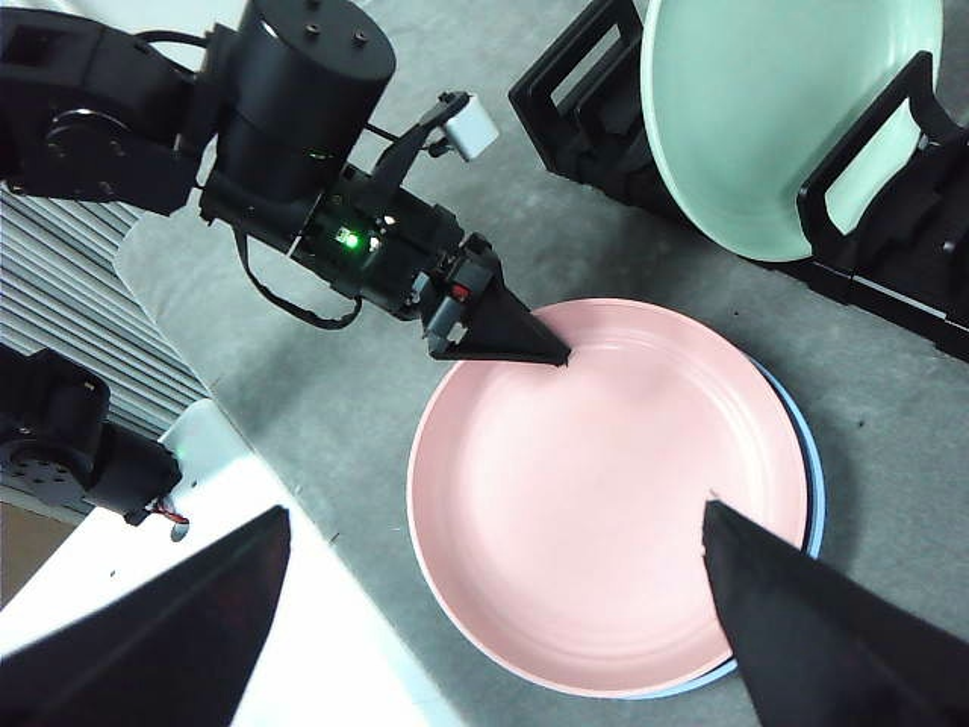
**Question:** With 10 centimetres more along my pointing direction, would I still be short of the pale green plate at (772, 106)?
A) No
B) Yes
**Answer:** B

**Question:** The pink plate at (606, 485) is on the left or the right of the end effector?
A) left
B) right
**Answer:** B

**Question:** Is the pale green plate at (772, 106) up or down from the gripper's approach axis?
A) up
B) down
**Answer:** A

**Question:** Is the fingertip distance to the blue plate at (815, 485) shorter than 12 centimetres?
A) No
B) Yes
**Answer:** A

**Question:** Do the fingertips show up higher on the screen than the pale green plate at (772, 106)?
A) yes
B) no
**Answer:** B

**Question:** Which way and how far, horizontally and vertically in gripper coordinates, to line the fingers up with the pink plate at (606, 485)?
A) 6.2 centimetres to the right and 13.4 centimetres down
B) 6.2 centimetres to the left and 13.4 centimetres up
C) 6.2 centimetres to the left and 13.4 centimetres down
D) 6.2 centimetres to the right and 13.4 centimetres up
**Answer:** A

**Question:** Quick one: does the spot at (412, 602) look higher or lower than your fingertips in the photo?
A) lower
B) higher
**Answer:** A

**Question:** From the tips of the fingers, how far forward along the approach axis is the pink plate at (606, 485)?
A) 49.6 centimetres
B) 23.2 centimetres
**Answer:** B

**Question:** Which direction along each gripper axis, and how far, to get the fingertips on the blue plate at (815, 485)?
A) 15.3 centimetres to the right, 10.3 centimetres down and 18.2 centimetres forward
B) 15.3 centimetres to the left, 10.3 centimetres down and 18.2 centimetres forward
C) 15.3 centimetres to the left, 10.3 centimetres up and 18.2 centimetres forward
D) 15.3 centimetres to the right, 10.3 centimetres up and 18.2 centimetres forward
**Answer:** A

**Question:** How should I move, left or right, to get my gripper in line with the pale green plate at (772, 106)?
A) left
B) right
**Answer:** B

